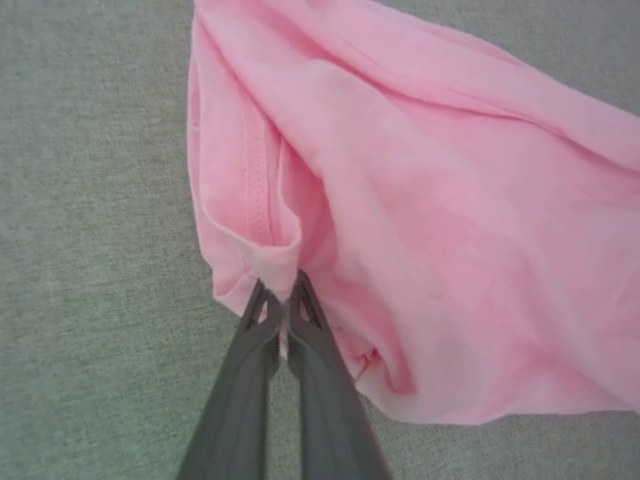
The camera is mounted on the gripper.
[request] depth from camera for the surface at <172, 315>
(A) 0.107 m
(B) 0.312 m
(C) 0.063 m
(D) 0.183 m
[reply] A
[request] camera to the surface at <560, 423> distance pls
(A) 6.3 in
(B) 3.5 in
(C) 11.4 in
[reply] A
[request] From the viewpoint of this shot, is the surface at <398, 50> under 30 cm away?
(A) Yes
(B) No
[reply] A
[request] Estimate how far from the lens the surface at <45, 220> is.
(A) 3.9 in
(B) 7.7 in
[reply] A
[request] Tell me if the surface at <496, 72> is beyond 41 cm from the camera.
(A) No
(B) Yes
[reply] A
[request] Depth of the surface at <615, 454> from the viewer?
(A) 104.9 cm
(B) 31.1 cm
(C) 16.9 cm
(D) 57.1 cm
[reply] C
